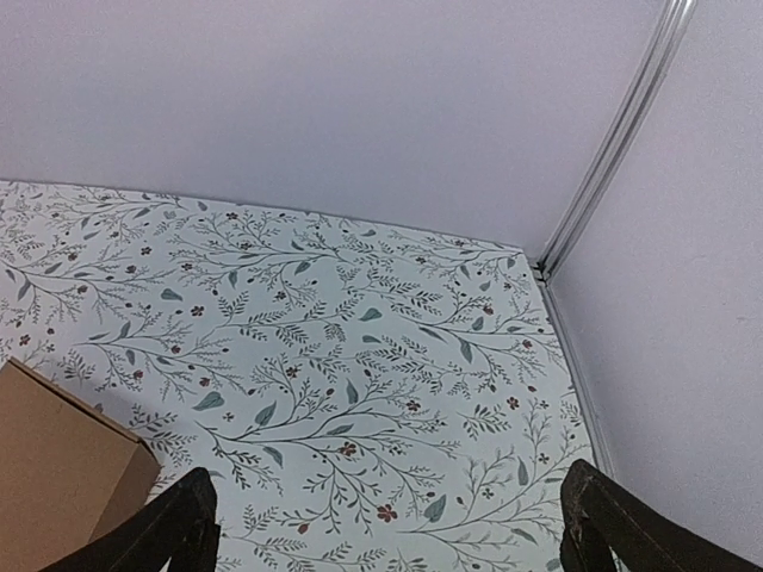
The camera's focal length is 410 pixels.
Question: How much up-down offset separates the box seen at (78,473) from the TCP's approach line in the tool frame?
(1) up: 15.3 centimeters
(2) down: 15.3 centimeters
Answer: 2

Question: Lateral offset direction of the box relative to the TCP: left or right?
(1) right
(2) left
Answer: 2

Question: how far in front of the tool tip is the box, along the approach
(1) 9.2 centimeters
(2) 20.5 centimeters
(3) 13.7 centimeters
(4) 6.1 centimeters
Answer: 1

